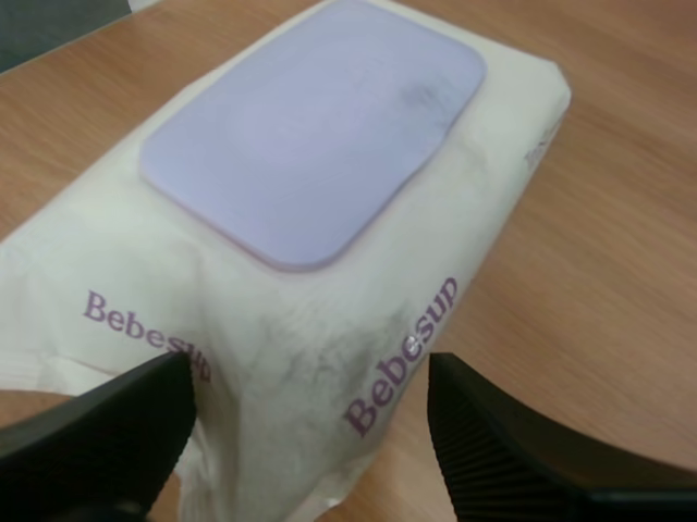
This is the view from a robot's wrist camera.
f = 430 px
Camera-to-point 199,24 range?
0.256 m

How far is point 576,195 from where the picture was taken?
0.224 m

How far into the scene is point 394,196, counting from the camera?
0.117 m

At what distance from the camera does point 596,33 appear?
0.300 m

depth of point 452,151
0.130 m

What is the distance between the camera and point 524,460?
0.061 m

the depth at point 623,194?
0.228 m

